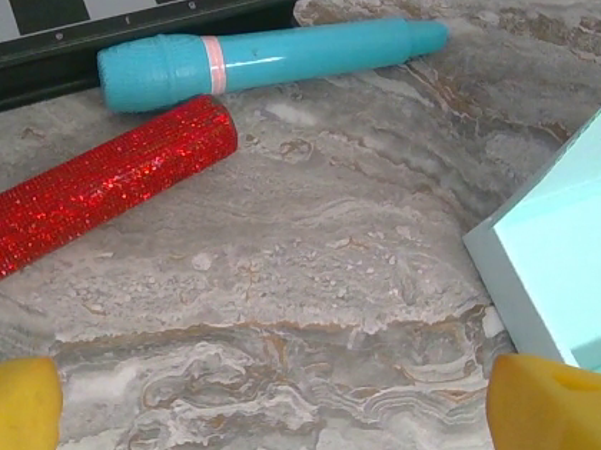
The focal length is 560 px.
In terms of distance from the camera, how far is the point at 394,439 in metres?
0.31

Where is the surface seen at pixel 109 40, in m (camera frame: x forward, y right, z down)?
(0.306, -0.109, -0.105)

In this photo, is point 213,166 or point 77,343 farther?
point 213,166

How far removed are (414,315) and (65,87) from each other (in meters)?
0.25

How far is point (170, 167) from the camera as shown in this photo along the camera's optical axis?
0.985ft

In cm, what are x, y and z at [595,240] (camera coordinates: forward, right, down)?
(38.2, 19.4, 1.0)

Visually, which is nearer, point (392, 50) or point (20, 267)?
point (20, 267)

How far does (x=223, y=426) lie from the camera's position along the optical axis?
296 millimetres

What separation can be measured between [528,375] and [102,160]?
248 millimetres

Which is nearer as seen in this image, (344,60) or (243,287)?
(243,287)

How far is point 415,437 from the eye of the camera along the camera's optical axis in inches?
12.46

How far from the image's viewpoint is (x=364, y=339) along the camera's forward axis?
32.7 cm

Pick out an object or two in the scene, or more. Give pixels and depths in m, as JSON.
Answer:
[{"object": "red glitter microphone", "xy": [45, 210], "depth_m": 0.269}, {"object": "teal marker pen", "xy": [258, 63], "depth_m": 0.332}]

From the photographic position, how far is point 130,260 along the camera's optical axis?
31.1cm

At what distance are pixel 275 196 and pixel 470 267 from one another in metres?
0.13

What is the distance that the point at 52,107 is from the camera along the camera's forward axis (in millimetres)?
327

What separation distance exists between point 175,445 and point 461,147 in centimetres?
25.6

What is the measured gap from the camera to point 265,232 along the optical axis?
0.33 metres
